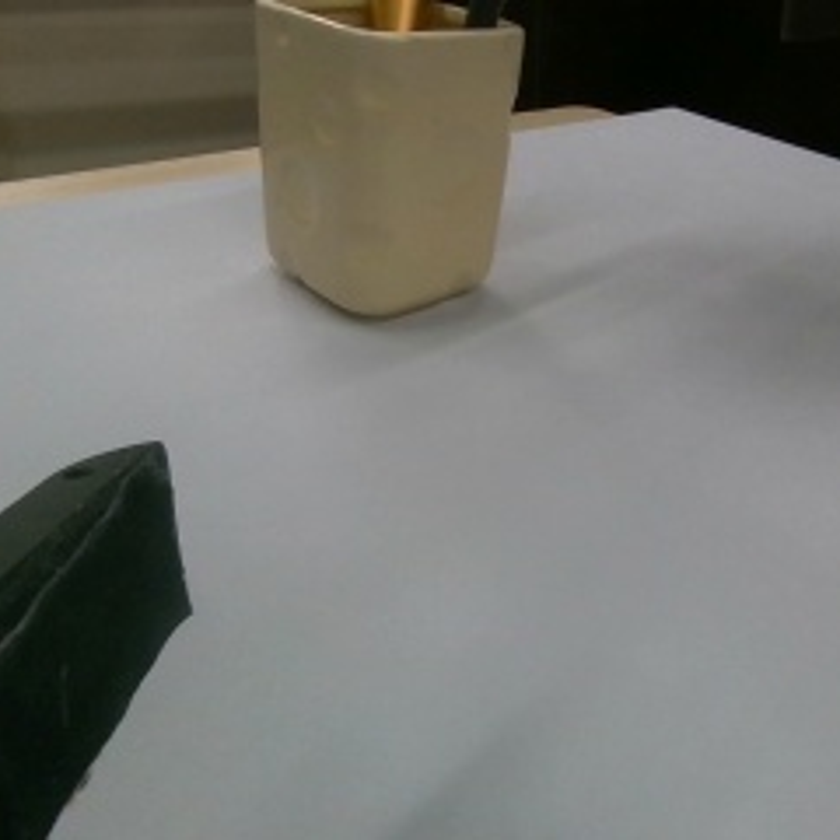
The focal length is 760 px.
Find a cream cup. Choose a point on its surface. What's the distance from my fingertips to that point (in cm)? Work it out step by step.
Where the fingertips would meet: at (524, 471), depth ~ 11.4 cm
Cream cup: at (390, 145), depth ~ 26.6 cm
Ahead = object depth - fingertip depth = 26.6 - 11.4 = 15.2 cm
Right of the fingertips ~ -3.4 cm
Down from the fingertips ~ -10.4 cm
Total distance = sqrt(ahead**2 + right**2 + down**2) = sqrt(15.2**2 + (-3.4)**2 + (-10.4)**2) = 18.7 cm
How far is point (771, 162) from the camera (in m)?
0.58
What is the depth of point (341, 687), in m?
0.17
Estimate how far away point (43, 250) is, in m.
0.34
